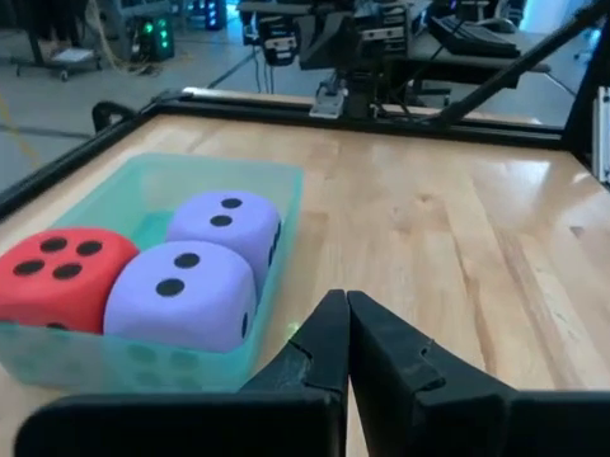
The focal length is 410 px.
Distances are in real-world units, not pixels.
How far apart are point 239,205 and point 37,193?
0.309 metres

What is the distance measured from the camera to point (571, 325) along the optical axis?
34.2 cm

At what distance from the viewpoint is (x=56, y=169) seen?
1.706 feet

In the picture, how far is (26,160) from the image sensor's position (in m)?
2.511

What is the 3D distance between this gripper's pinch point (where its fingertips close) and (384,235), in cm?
34.6

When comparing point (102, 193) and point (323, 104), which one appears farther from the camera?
point (323, 104)

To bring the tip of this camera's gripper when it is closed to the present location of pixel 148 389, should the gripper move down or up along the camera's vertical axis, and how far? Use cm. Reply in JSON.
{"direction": "down", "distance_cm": 8.1}

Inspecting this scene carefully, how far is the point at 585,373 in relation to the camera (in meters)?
0.301

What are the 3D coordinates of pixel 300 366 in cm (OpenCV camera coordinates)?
(-0.1, 2.2, 6.6)

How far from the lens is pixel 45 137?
2.836 metres

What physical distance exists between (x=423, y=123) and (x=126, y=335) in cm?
59.9

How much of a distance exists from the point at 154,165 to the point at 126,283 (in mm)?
224

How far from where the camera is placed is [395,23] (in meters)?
0.444

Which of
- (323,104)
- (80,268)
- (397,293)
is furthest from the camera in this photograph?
(323,104)

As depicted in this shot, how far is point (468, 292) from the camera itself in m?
0.373

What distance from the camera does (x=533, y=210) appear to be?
1.661ft

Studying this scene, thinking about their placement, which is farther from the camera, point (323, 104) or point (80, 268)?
point (323, 104)

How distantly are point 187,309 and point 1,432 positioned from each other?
14.5 centimetres

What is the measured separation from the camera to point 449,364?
0.066 meters

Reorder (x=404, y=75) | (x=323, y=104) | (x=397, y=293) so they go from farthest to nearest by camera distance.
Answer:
(x=404, y=75) → (x=323, y=104) → (x=397, y=293)

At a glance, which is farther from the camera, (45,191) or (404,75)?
(404,75)

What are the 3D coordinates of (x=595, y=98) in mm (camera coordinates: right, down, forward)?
(444, -199, 623)

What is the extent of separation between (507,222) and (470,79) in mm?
648

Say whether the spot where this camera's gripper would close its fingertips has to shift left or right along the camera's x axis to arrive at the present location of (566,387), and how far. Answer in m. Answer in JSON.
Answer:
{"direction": "right", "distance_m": 0.177}

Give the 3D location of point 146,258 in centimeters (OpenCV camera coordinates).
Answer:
(-10.1, 1.9, 26.3)

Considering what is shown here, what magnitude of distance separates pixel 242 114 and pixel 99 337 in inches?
22.49

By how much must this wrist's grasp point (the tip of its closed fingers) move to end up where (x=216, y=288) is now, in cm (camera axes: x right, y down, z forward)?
(-6.3, 1.6, 13.6)
